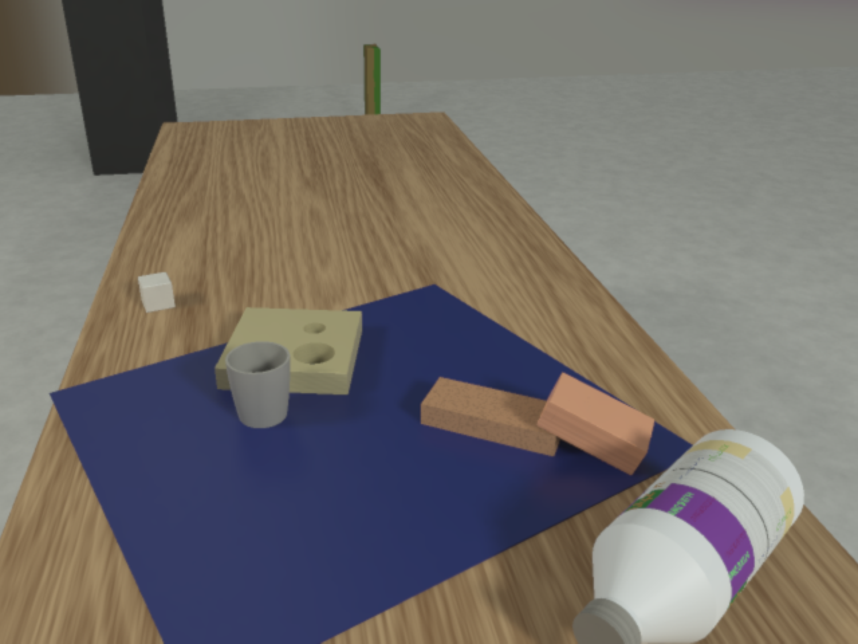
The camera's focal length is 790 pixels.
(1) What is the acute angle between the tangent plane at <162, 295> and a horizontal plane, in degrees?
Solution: 90 deg
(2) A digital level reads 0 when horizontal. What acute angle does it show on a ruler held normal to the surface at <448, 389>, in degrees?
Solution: 90 deg
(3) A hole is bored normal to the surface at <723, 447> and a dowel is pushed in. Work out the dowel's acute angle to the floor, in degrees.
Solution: 74 deg
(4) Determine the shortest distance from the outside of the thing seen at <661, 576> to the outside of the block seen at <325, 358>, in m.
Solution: 0.247 m
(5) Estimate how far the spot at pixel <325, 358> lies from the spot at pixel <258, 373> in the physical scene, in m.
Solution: 0.114 m
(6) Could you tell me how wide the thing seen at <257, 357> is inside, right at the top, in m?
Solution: 0.044 m
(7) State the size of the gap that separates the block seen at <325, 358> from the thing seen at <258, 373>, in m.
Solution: 0.010 m
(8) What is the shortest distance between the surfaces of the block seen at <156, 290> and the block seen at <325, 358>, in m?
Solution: 0.088 m
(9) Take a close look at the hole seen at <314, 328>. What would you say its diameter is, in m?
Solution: 0.020 m
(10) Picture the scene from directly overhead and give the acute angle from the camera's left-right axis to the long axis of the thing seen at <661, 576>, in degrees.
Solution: 48 deg
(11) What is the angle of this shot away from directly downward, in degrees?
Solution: 62 deg
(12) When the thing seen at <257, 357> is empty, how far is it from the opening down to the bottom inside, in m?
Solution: 0.048 m
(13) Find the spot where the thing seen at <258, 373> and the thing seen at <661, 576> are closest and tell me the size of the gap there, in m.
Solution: 0.251 m
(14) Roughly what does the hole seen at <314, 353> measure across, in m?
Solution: 0.035 m
